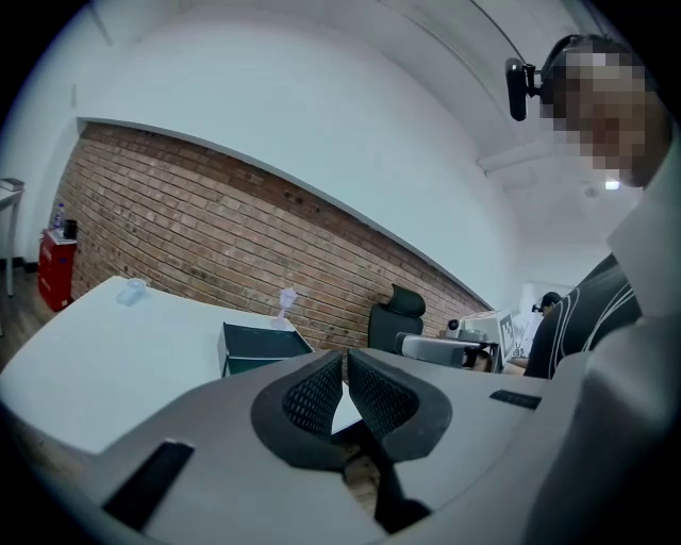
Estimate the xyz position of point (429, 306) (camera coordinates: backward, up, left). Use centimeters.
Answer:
(-128.0, -30.0, -77.1)

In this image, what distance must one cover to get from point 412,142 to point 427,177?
27.7 centimetres

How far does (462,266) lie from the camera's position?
1205 millimetres

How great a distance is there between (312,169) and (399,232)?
0.607 meters

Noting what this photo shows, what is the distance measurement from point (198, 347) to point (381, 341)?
32.43 inches

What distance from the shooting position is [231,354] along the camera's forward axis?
0.928 ft

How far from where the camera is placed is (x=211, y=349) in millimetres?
338

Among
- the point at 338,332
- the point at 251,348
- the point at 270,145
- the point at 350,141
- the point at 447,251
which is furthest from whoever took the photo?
the point at 447,251

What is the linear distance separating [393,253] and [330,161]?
0.704 metres

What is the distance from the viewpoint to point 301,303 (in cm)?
89.8

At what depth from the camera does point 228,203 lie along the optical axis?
703mm

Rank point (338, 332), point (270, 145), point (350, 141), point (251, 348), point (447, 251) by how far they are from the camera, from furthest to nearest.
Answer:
1. point (447, 251)
2. point (338, 332)
3. point (350, 141)
4. point (270, 145)
5. point (251, 348)

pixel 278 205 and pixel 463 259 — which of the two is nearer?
pixel 278 205

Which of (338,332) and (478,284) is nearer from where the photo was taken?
(338,332)

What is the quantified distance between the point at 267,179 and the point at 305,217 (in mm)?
302

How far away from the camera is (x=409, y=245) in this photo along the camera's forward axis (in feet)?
3.238

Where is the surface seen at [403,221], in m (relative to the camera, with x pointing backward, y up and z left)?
(-0.936, 0.310, -0.391)

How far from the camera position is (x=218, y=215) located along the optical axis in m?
0.693

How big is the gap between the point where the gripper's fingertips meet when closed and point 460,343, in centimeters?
13.4

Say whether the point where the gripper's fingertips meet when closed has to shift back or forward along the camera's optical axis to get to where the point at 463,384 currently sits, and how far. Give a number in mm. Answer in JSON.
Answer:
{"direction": "back", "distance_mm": 62}

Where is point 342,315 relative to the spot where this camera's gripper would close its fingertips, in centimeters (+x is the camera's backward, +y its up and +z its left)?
(-88.4, -22.5, 0.0)

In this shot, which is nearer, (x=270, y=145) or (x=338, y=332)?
(x=270, y=145)

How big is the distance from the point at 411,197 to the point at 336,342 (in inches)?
41.92

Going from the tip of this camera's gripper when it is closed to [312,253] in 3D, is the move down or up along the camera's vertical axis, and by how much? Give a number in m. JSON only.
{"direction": "up", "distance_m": 0.154}

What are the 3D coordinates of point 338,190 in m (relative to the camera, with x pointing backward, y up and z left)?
(-0.771, 0.420, 0.010)

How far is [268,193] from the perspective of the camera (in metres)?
0.769

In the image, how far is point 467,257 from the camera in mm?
1226
